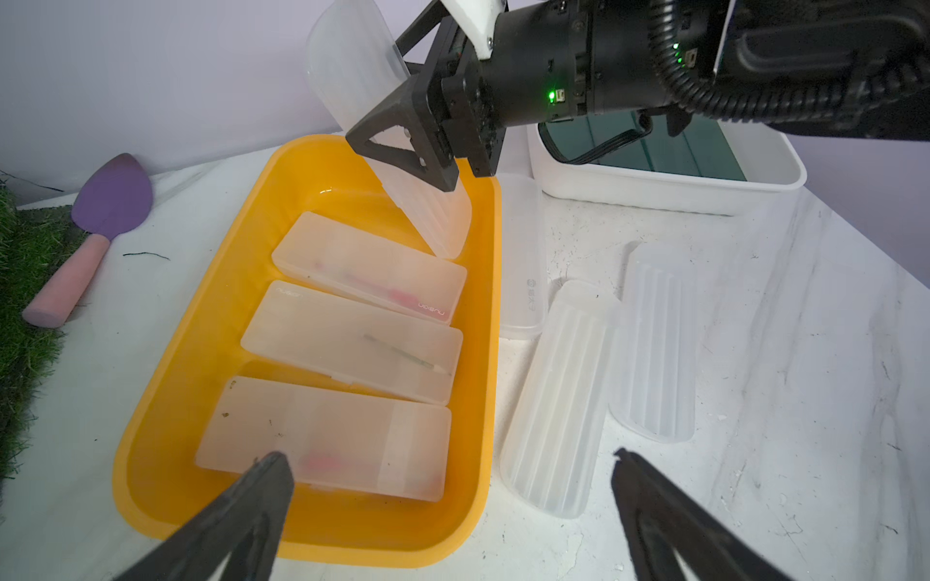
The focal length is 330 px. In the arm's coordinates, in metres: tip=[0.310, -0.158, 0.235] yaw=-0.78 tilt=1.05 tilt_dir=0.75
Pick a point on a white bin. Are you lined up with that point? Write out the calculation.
White bin: pixel (654, 189)
Where the gripper would land if it went straight down: (439, 496)
Offset right in the picture: about 0.260 m
Offset up in the picture: about 0.308 m
Picture right, in the arm's axes = (cos(yaw), sin(yaw)) = (cos(-0.78), sin(-0.78)) = (0.711, -0.703)
Picture up, in the arm's axes = (-sin(yaw), cos(yaw)) = (0.703, 0.711)
Move = offset right * picture right + offset up * picture up = 0.260 * (0.711, -0.703) + 0.308 * (0.703, 0.711) = (0.401, 0.036) m
Target = tip + move = (0.310, -0.158) + (0.401, 0.036) = (0.711, -0.122) m
Distance to move = sqrt(0.401^2 + 0.036^2) = 0.403 m
Lined up (within 0.02 m)? 0.403 >= 0.02, so no
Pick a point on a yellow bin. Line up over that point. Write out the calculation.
Yellow bin: pixel (166, 402)
Where the gripper would land if it went straight down: (439, 496)
Offset right in the picture: about -0.198 m
Offset up in the picture: about 0.051 m
Picture right, in the arm's axes = (cos(yaw), sin(yaw)) = (cos(-0.78), sin(-0.78)) = (0.711, -0.703)
Picture up, in the arm's axes = (-sin(yaw), cos(yaw)) = (0.703, 0.711)
Move = offset right * picture right + offset up * picture up = -0.198 * (0.711, -0.703) + 0.051 * (0.703, 0.711) = (-0.105, 0.175) m
Target = tip + move = (0.310, -0.158) + (-0.105, 0.175) = (0.205, 0.017) m
Distance to move = sqrt((-0.105)^2 + 0.175^2) = 0.204 m
Lined up before the move (within 0.02 m)? 0.204 >= 0.02, so no
